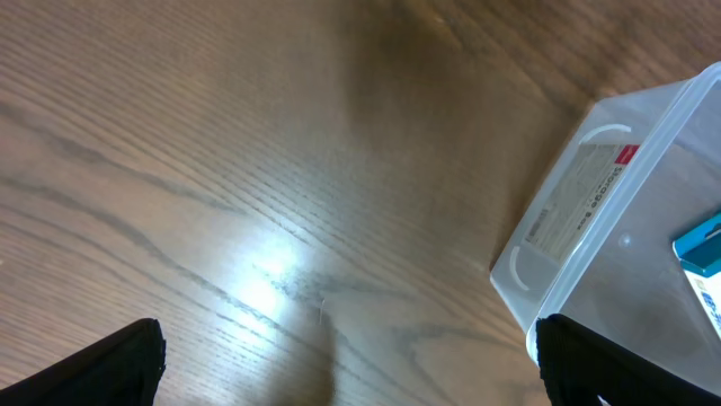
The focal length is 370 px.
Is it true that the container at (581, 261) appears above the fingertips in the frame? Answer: yes
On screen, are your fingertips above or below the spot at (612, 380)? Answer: above
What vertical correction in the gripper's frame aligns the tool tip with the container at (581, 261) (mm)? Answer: down 37 millimetres
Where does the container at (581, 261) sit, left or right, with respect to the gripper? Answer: right
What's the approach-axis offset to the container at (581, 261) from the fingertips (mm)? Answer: 86 millimetres
